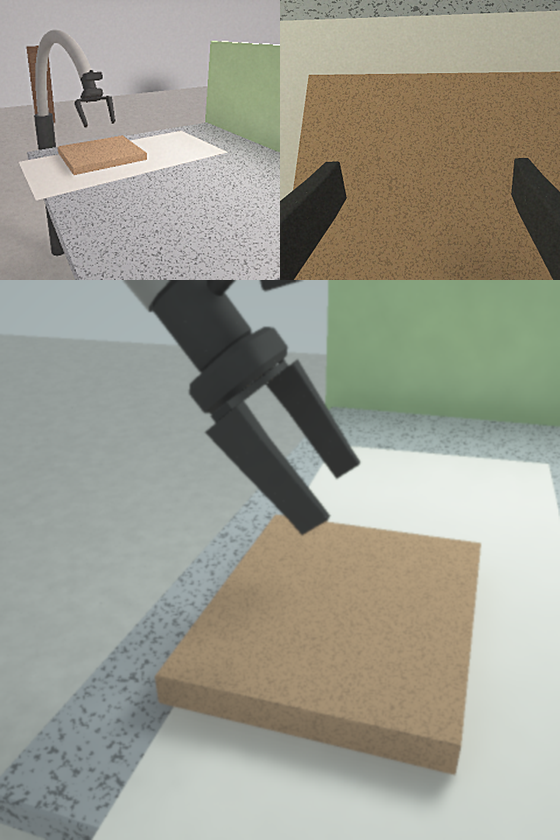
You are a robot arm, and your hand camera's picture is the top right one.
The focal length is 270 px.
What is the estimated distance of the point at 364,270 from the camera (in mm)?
220

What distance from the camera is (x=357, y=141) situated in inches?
9.83

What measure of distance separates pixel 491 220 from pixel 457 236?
0.031 m

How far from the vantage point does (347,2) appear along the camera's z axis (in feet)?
1.069

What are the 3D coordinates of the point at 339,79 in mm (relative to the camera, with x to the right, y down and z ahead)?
(-76, -59, 268)

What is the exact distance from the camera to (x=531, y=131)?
0.772 feet

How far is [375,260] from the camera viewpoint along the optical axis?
221 mm

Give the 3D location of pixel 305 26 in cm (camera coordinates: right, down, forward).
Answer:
(-12.8, -12.8, 32.1)

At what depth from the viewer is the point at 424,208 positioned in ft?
0.746

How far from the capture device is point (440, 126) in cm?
24.5

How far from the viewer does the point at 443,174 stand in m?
0.233

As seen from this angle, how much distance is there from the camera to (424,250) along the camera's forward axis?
0.716 ft

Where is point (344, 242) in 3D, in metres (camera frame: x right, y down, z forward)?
(-0.061, 0.083, 0.227)
